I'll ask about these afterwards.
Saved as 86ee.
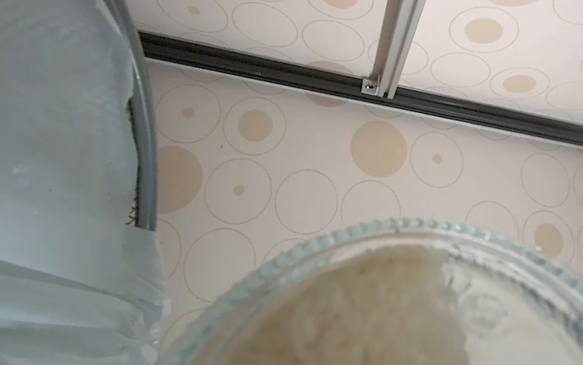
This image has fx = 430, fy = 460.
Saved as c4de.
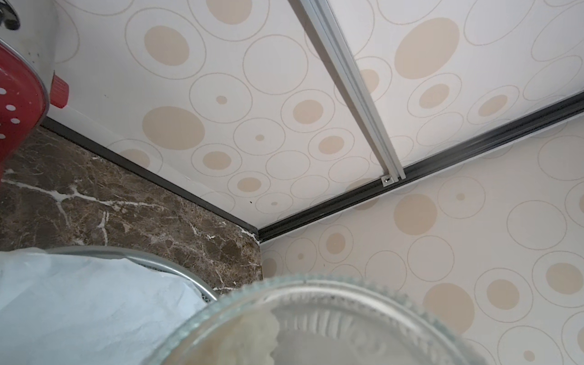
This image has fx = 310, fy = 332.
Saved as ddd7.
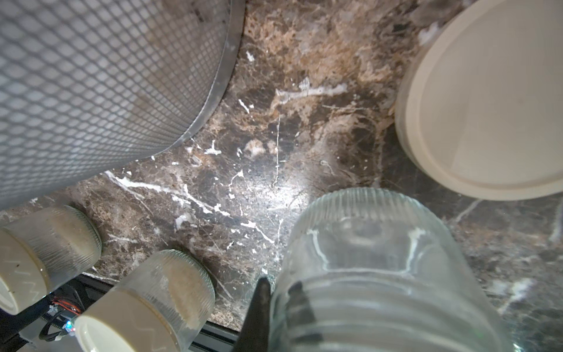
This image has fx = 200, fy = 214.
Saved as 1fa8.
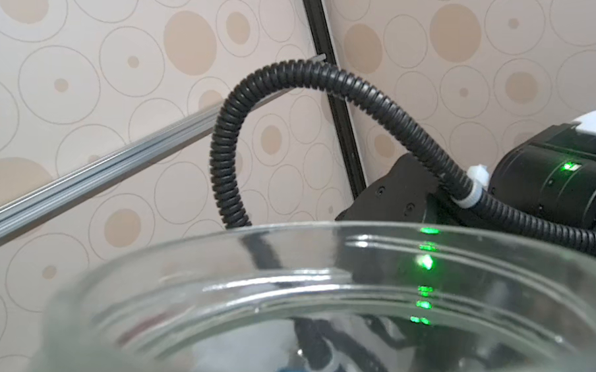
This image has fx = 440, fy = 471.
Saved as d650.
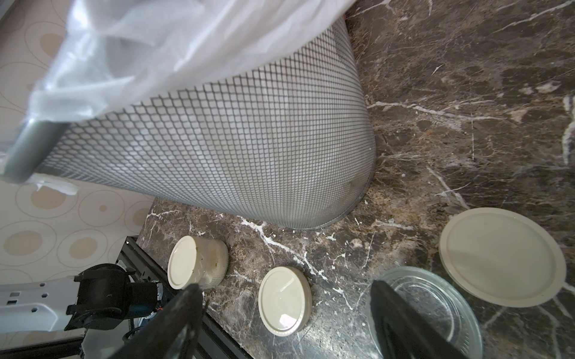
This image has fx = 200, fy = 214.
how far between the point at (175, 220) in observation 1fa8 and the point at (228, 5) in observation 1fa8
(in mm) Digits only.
396

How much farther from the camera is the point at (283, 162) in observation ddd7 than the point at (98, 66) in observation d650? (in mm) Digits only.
79

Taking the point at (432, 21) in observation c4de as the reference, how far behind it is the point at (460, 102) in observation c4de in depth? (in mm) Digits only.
145

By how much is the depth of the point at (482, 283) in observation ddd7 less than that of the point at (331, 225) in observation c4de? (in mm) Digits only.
739

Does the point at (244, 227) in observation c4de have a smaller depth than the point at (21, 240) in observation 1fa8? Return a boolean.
false

